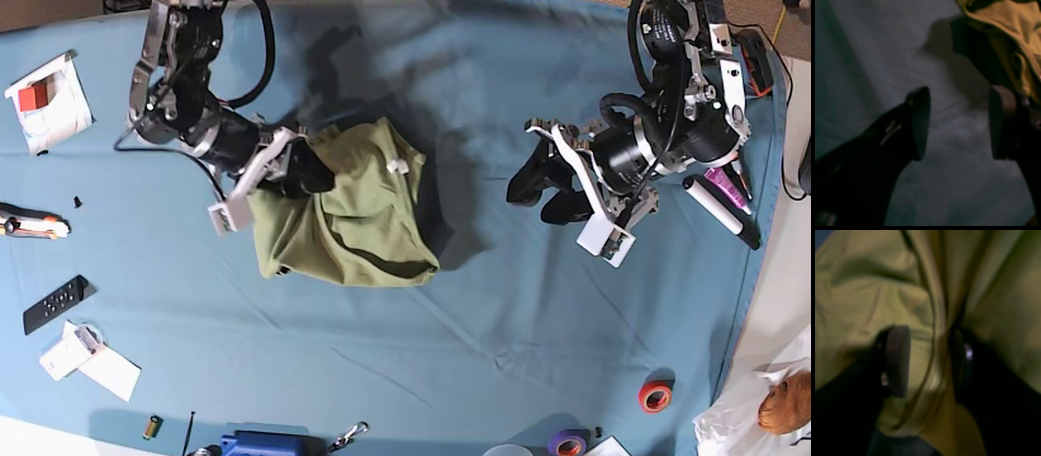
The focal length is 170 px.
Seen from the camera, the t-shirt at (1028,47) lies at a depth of 17.6 cm.
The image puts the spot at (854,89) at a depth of 21.2 cm.
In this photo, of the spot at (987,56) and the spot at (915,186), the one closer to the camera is the spot at (915,186).
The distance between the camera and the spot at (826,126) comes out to 20.3 cm.
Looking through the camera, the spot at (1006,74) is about 23.1 cm away.
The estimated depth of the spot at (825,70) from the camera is 21.4 cm.
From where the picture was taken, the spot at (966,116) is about 21.5 cm away.
